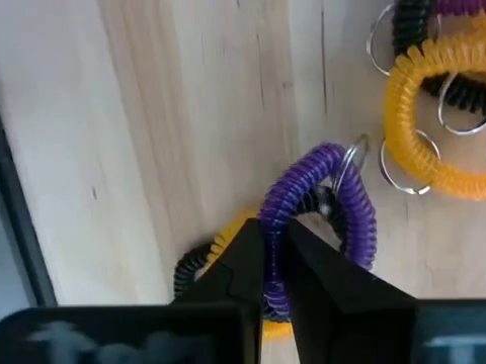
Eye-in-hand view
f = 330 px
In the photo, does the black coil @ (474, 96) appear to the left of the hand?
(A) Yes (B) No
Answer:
(B) No
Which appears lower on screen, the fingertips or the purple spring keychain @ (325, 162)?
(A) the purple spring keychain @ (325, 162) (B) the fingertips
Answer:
(B) the fingertips
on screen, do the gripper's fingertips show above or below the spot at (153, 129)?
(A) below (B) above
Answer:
(A) below
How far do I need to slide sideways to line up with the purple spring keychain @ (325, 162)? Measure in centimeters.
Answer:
right 1.6 centimetres
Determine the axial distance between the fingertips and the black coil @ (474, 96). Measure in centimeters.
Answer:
0.7 centimetres
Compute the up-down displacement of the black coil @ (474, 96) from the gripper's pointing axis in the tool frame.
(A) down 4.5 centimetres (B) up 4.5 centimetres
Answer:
(B) up 4.5 centimetres
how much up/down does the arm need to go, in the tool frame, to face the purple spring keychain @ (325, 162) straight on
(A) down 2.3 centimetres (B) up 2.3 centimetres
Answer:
(B) up 2.3 centimetres
